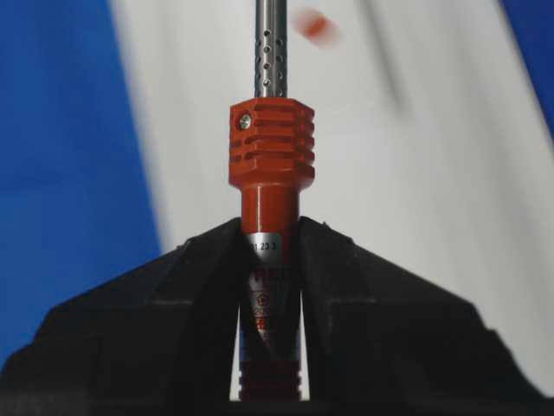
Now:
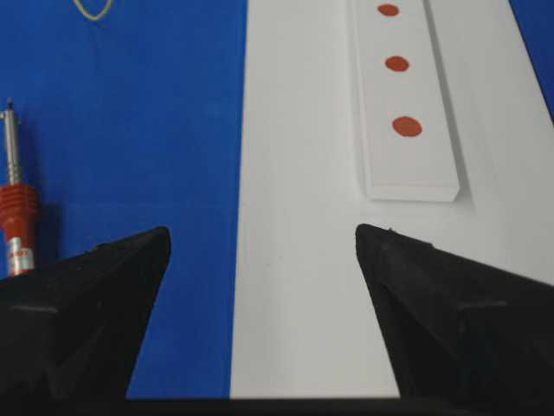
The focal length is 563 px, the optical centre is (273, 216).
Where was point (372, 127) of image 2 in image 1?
hidden
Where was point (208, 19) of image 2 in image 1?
out of view
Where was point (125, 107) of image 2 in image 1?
out of view
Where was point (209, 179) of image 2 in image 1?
[108, 143]
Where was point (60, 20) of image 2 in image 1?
out of view
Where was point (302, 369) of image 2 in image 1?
hidden
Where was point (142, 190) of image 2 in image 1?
[39, 173]
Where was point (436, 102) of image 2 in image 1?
out of view
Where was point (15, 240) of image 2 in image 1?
out of view
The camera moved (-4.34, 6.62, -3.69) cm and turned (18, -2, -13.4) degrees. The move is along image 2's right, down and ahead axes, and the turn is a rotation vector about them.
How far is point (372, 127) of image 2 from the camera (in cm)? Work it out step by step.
Same point in image 1: hidden, so can't triangulate
Depth by eye ~ 36.9 cm
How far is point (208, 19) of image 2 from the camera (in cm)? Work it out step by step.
Same point in image 1: out of view, so can't triangulate
Depth by eye ~ 46.8 cm
